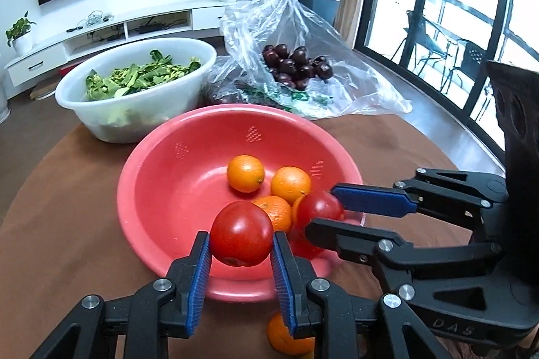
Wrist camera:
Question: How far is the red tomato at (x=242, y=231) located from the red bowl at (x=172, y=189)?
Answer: Roughly 136 mm

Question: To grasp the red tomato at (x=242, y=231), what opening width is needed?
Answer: Roughly 30 mm

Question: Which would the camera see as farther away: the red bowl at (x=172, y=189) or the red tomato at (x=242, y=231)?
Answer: The red bowl

